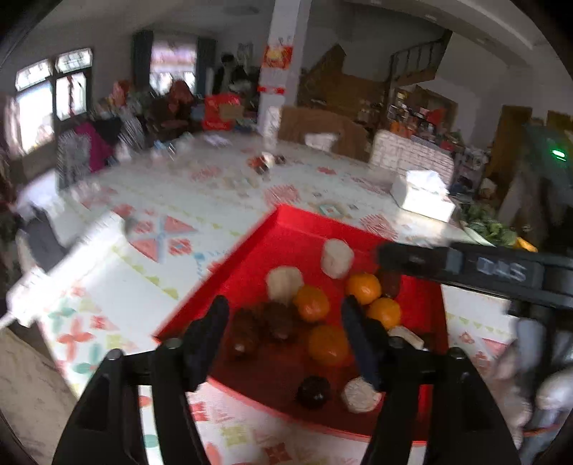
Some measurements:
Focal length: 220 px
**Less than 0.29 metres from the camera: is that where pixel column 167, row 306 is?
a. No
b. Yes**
b. Yes

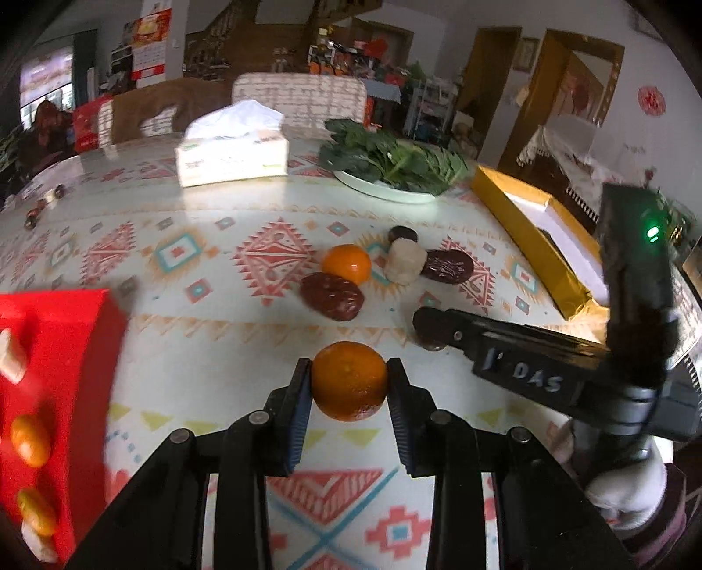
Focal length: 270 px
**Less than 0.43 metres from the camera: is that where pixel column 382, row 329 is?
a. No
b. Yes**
b. Yes

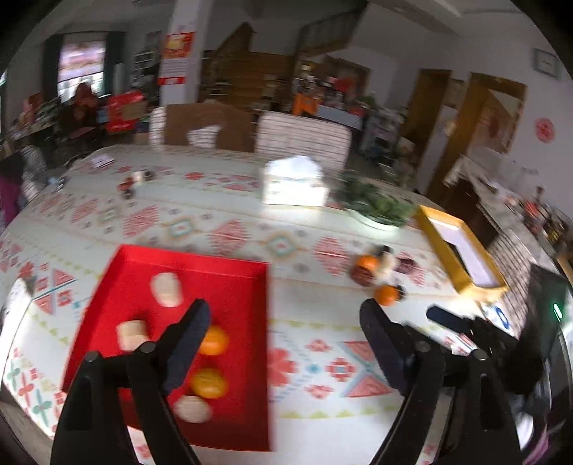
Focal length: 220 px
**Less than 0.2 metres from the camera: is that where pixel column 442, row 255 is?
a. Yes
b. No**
b. No

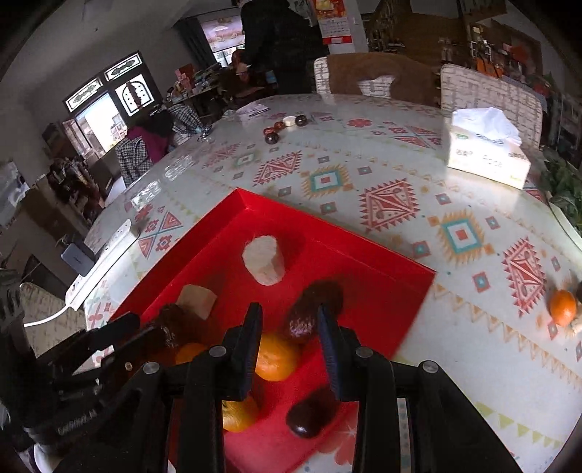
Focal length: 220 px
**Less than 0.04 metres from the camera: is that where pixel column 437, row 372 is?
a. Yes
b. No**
b. No

